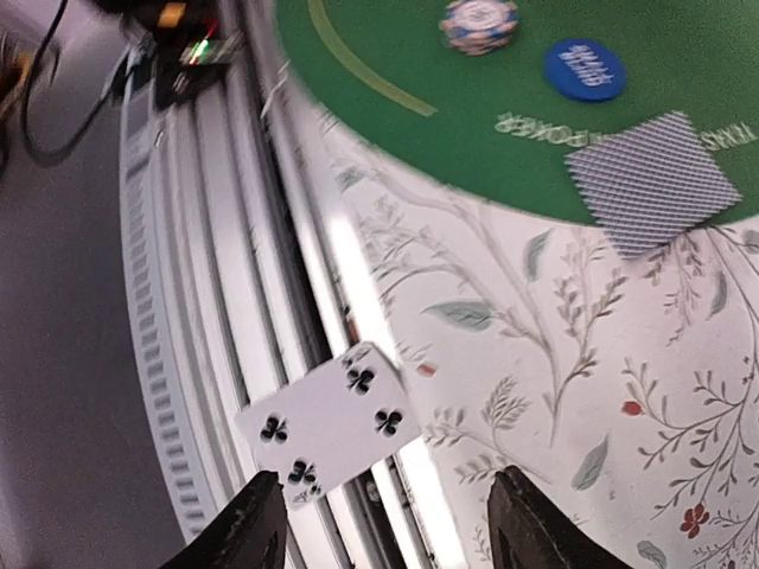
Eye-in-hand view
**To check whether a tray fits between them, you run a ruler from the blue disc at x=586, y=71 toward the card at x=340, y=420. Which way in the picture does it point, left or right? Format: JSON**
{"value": "left"}

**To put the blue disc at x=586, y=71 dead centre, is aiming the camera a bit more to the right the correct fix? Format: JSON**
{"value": "yes"}

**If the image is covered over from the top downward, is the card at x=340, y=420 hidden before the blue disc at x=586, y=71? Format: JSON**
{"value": "no"}

